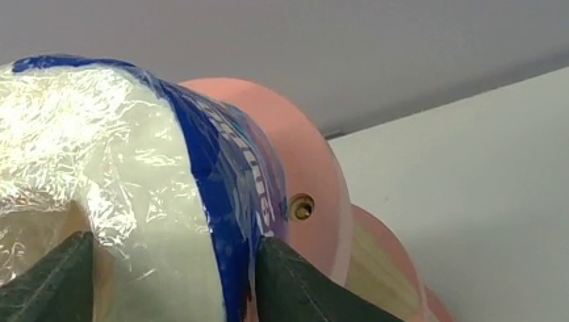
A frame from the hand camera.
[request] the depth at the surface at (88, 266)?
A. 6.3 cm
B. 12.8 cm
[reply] B
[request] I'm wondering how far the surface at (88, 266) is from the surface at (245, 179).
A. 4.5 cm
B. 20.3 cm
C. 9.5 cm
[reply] A
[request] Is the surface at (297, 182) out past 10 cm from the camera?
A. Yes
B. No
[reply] A
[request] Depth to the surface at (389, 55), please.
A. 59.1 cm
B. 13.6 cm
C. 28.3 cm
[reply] A
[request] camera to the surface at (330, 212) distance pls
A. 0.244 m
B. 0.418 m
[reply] A
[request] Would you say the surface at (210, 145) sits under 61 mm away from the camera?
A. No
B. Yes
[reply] A
